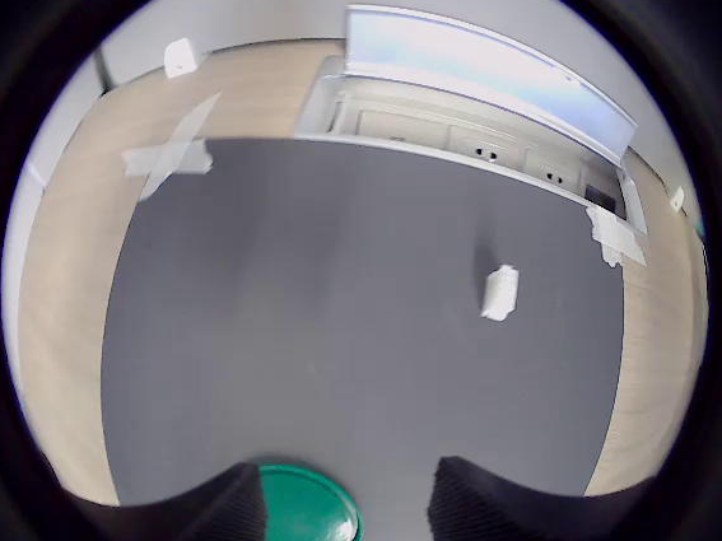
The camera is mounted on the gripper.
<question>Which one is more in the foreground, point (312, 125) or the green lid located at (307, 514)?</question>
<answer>green lid located at (307, 514)</answer>
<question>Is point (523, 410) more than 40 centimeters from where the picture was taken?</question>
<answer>Nope</answer>
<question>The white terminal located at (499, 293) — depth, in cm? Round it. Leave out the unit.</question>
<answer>18</answer>
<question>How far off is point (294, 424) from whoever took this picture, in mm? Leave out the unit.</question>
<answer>177</answer>
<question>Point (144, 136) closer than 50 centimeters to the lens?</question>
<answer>Yep</answer>
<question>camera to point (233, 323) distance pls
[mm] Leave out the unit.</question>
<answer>193</answer>
